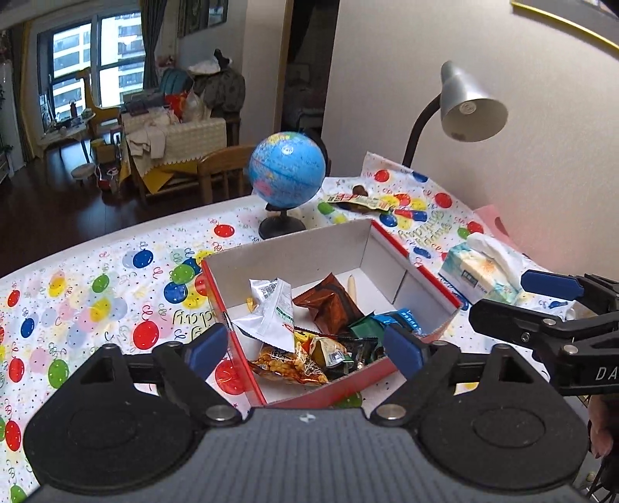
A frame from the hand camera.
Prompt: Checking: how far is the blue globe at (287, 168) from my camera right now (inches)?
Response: ~17.6 in

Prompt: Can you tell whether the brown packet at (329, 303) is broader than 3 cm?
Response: yes

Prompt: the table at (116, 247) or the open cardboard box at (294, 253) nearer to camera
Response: the open cardboard box

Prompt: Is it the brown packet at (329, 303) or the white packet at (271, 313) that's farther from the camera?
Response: the brown packet

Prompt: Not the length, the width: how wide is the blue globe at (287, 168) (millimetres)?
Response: ~132 mm

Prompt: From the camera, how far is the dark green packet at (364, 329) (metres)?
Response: ~0.393 m

